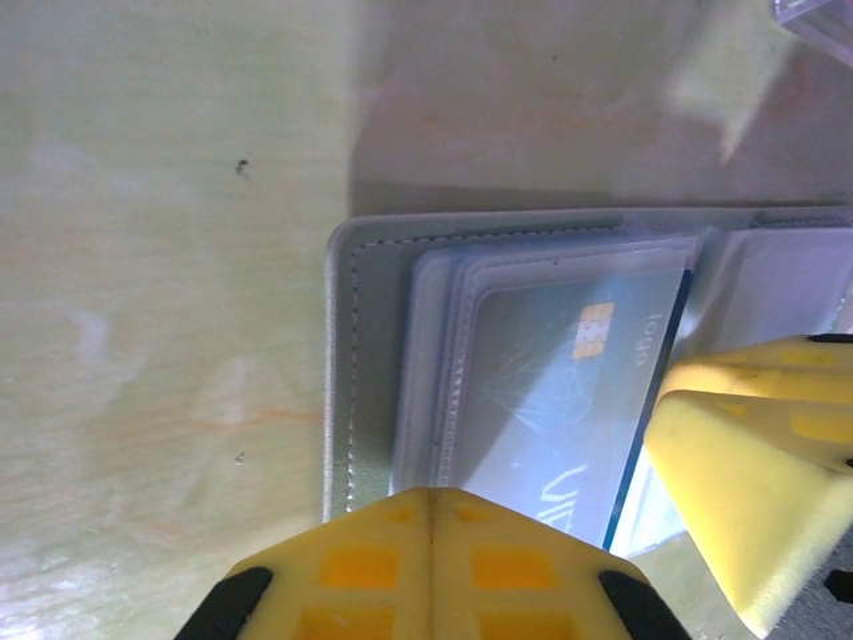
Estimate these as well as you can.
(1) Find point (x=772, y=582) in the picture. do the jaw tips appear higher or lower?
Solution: Higher.
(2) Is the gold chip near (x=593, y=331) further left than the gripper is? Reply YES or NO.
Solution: NO.
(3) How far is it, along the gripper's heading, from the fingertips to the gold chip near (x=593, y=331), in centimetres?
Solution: Approx. 2.0 centimetres.
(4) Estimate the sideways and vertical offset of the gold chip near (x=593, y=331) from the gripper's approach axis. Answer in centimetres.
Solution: Right: 3.1 centimetres / up: 2.1 centimetres.
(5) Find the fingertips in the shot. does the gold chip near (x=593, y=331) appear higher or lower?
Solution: Higher.
